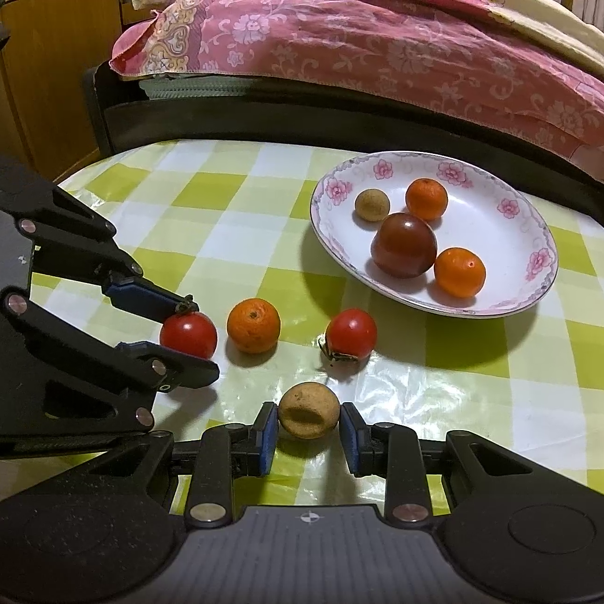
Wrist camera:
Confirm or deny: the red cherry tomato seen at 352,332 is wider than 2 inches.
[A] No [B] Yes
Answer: [A] No
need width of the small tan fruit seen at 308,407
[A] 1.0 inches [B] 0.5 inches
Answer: [A] 1.0 inches
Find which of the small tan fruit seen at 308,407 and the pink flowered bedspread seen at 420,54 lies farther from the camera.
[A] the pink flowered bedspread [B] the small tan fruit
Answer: [A] the pink flowered bedspread
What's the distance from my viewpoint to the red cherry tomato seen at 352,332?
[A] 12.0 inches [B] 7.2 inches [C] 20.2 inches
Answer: [B] 7.2 inches
